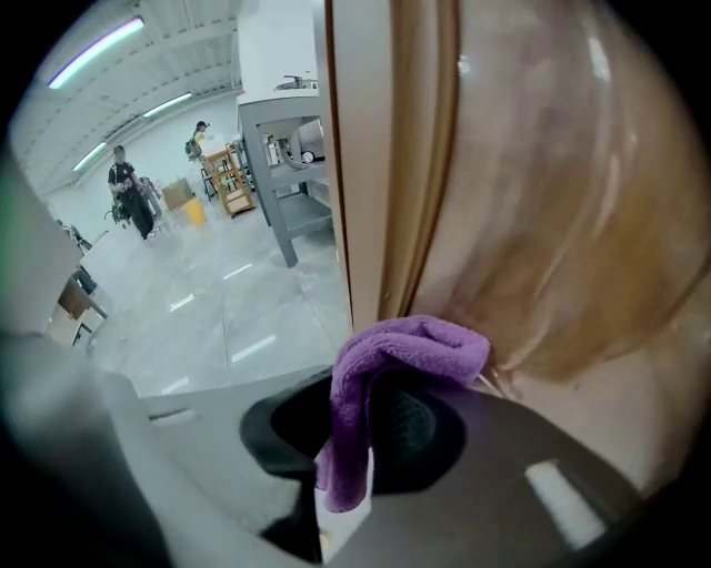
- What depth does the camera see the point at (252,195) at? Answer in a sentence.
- From where the picture was taken, the point at (252,195) is about 171.1 centimetres away.
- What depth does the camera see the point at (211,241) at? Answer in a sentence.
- From where the picture was taken, the point at (211,241) is about 122.2 centimetres away.
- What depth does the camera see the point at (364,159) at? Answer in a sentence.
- From where the picture was taken, the point at (364,159) is about 6.0 centimetres away.
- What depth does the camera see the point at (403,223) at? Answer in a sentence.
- From where the picture was taken, the point at (403,223) is about 6.3 centimetres away.
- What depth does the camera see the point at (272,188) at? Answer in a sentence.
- From where the picture was taken, the point at (272,188) is about 60.4 centimetres away.
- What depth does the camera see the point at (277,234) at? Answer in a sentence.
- From where the picture was taken, the point at (277,234) is about 74.5 centimetres away.
